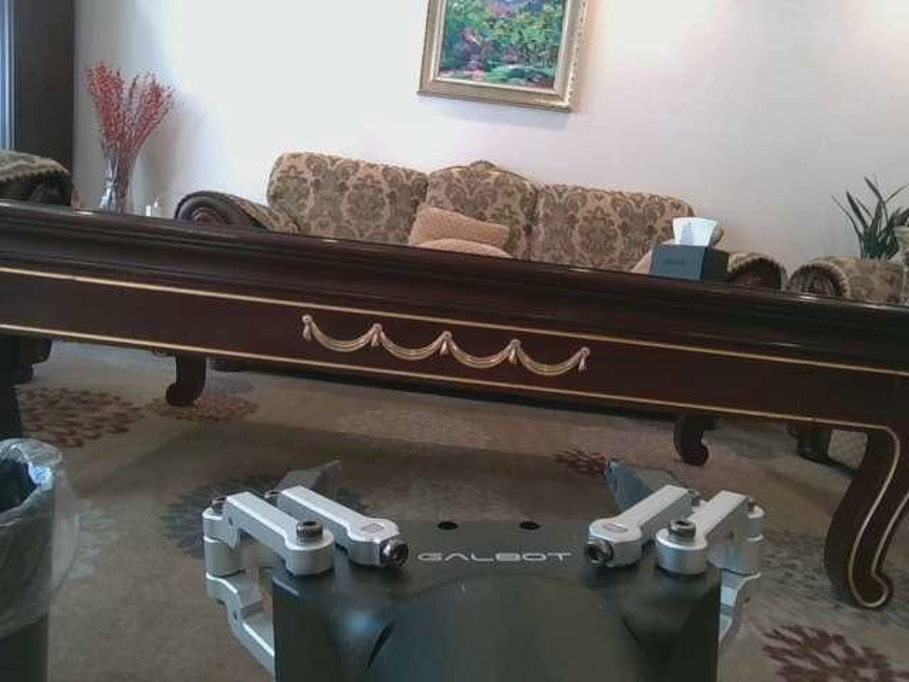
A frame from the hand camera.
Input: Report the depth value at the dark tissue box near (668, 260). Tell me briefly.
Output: 48.5 in, roughly.
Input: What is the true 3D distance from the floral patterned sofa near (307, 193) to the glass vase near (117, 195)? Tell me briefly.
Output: 40.5 in
